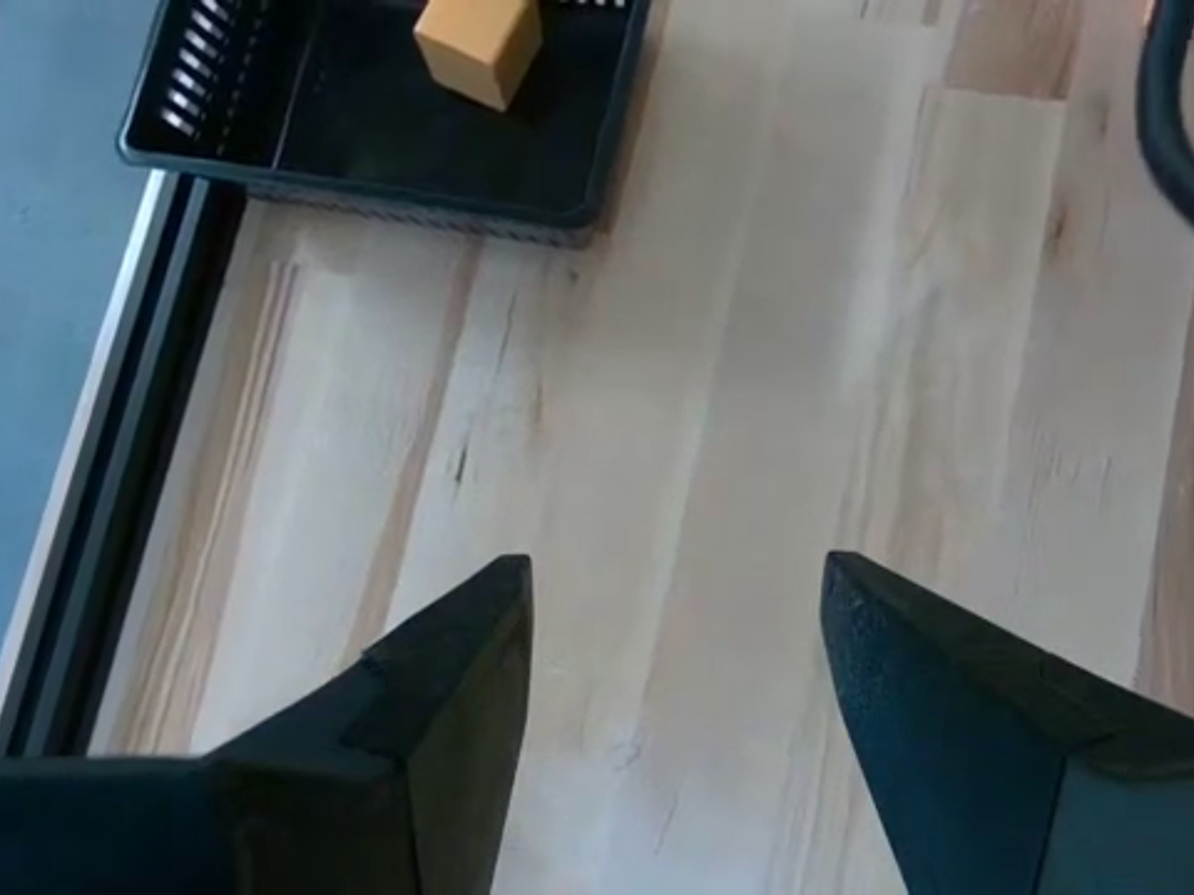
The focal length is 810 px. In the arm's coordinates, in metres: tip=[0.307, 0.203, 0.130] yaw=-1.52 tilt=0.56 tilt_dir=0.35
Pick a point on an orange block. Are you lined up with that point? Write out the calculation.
Orange block: pixel (476, 41)
Where the gripper would land: (738, 601)
Offset right in the picture ≈ -0.074 m
Offset up in the picture ≈ 0.176 m
Picture right, in the arm's axes = (cos(yaw), sin(yaw)) = (cos(-1.52), sin(-1.52)) = (0.051, -0.999)
Picture up, in the arm's axes = (-sin(yaw), cos(yaw)) = (0.999, 0.051)
Move = offset right × picture right + offset up × picture up = -0.074 × (0.051, -0.999) + 0.176 × (0.999, 0.051) = (0.172, 0.083) m
Goal = tip + move = (0.307, 0.203) + (0.172, 0.083) = (0.479, 0.286) m
Distance to move = √(0.172² + 0.083²) = 0.191 m
Lined up (within 0.02 m)? 0.191 ≥ 0.02, so no
